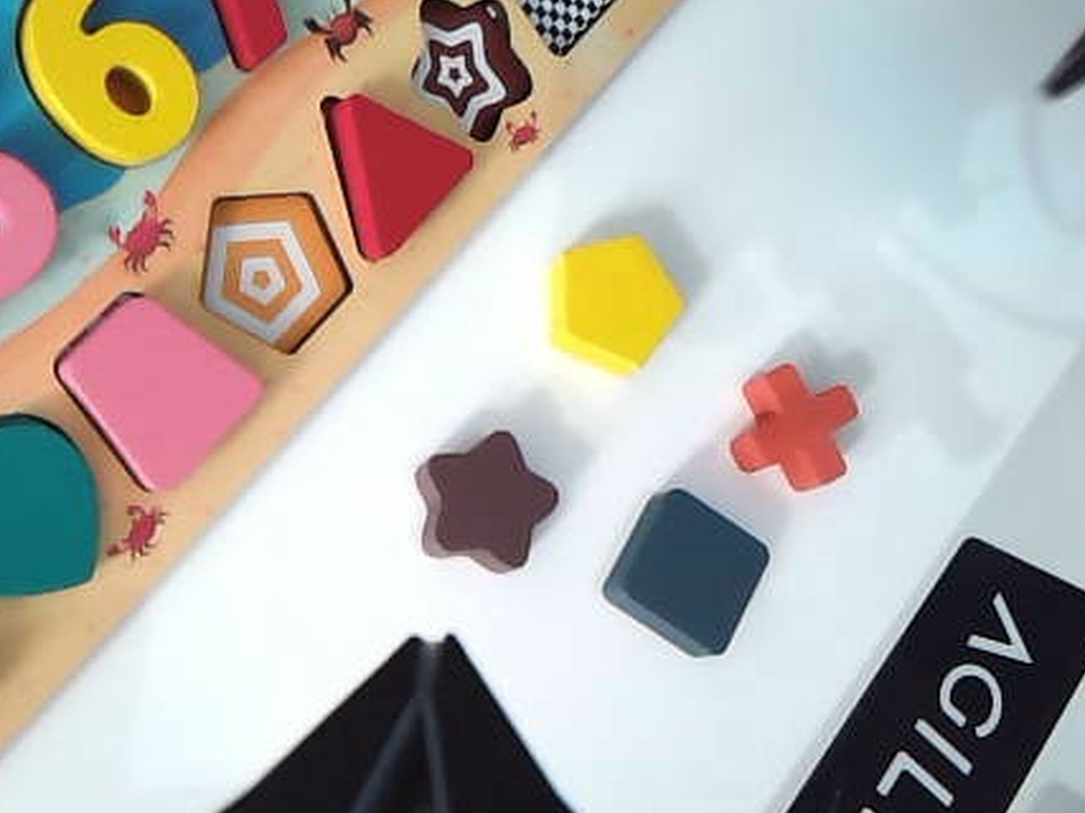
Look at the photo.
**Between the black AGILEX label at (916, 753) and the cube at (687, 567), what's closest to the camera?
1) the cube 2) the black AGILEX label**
1)

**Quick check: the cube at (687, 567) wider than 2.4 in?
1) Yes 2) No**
2)

